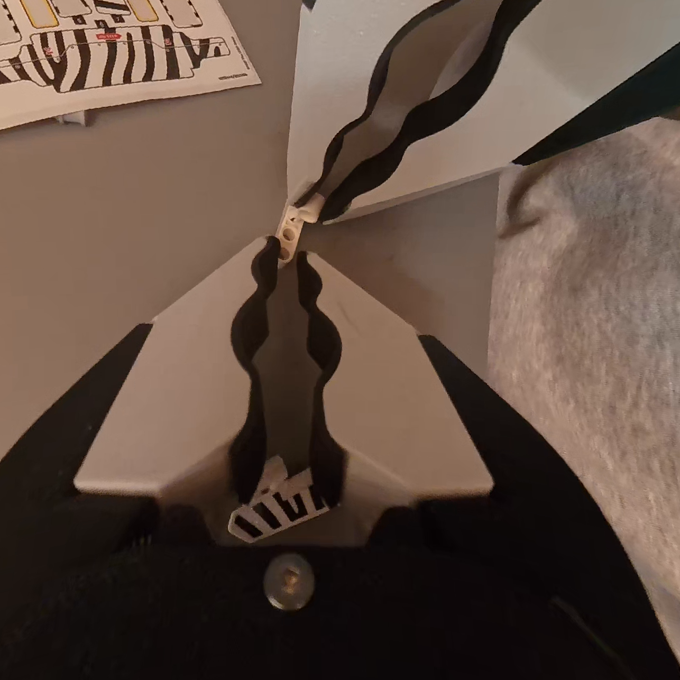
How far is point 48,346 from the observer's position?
118 mm

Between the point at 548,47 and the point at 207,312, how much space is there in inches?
3.56

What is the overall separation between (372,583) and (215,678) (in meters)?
0.019

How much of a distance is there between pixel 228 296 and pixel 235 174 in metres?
0.073

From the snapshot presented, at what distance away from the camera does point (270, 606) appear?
0.169 ft

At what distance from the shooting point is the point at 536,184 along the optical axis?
0.252 meters

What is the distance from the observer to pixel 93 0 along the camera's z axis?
134 millimetres

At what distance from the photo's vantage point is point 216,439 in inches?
2.82

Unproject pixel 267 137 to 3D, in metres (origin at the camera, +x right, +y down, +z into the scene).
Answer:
(-0.029, -0.082, 0.160)

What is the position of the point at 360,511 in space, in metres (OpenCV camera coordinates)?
(0.003, 0.029, 0.078)

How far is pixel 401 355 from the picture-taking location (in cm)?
9.2

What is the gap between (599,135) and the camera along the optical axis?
9.6 centimetres

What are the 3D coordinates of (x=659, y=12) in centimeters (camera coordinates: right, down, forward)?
(5.7, -5.9, 7.6)

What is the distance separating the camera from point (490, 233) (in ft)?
0.674

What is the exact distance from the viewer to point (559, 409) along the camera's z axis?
0.224 meters
